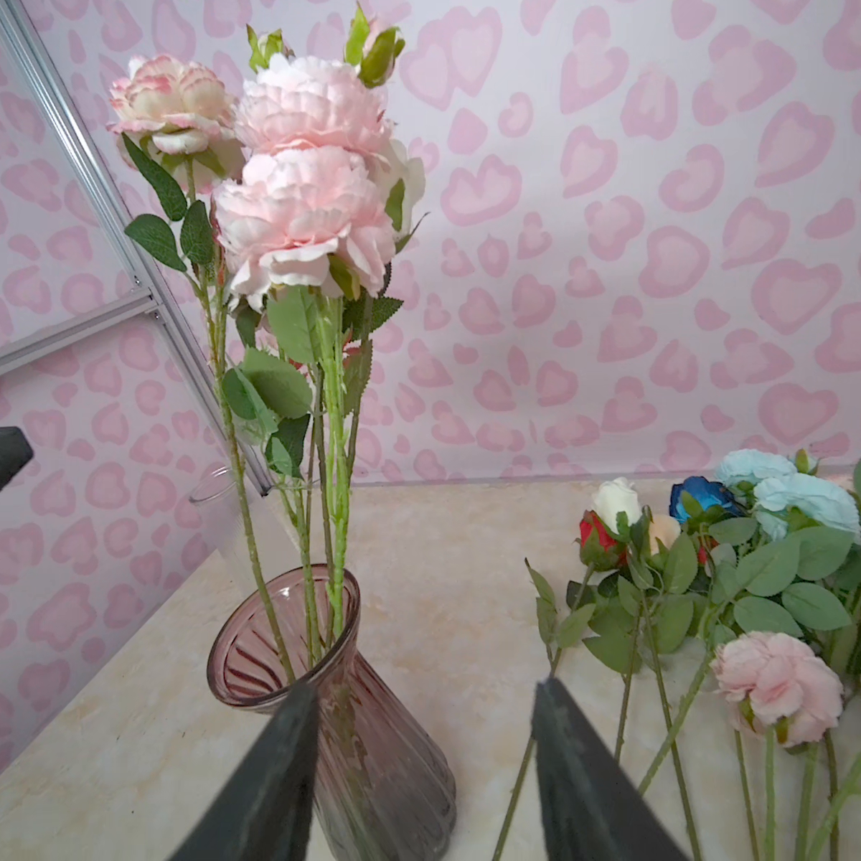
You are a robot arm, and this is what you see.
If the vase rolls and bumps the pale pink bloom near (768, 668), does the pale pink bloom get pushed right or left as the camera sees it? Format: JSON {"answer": "right"}
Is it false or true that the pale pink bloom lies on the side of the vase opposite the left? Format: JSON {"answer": "true"}
